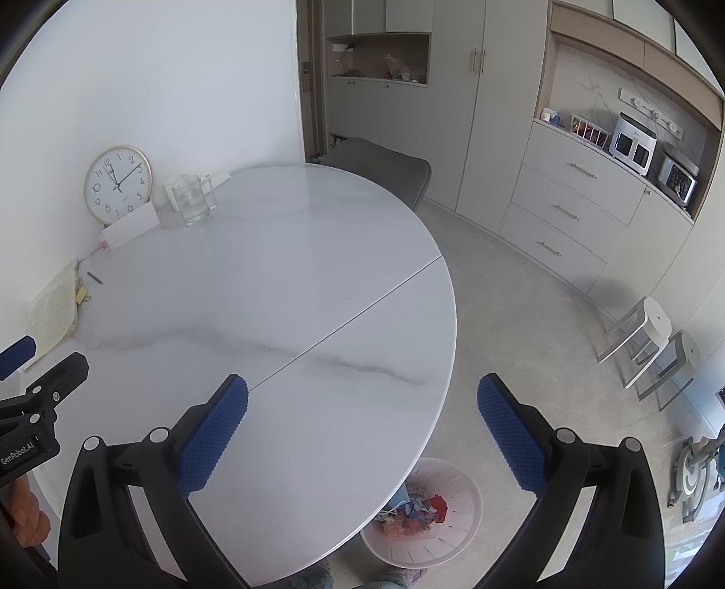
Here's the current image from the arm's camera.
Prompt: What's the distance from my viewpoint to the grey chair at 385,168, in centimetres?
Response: 77.8 cm

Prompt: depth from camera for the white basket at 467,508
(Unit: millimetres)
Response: 449 mm

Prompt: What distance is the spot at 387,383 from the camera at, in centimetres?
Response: 38.0 cm

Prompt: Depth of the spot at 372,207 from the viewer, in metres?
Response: 0.687 m

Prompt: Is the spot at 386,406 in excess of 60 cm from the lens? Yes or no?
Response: no

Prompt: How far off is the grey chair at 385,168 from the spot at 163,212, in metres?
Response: 0.740 m

